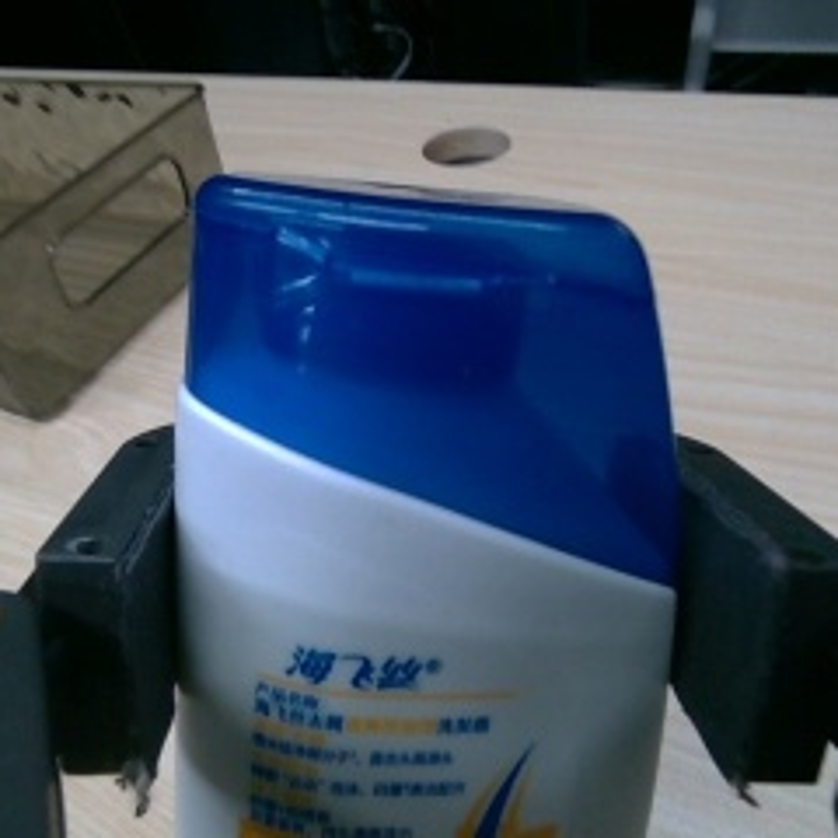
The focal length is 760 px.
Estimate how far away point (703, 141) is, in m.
0.39
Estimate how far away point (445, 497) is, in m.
0.07
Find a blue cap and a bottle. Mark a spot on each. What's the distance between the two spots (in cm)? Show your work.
Blue cap: at (427, 340), depth ≈ 6.7 cm
Bottle: at (427, 476), depth ≈ 6.9 cm
Difference in the image plane ≈ 1.2 cm
Depth difference = 6.9 - 6.7 = 0.2 cm
Total distance = √(difference in the image plane² + depth difference²) = √(1.2² + 0.2²) = 1.2 cm
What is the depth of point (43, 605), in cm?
6.9
